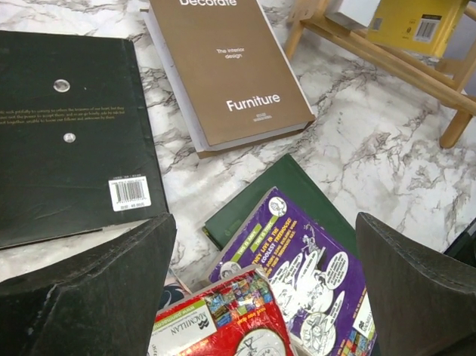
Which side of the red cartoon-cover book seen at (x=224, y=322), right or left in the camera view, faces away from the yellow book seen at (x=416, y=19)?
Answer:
left
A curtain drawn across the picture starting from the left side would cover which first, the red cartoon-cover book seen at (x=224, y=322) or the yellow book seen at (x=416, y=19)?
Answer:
the red cartoon-cover book
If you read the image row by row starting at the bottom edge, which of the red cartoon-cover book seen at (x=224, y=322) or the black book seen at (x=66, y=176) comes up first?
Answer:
the red cartoon-cover book
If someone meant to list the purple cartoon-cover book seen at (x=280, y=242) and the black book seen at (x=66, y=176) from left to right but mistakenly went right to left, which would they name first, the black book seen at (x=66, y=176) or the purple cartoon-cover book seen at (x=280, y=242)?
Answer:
the purple cartoon-cover book
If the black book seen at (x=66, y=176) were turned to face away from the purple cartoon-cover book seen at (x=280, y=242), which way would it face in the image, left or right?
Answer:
left
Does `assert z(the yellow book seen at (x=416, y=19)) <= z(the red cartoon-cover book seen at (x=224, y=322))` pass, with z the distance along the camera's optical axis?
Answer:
no
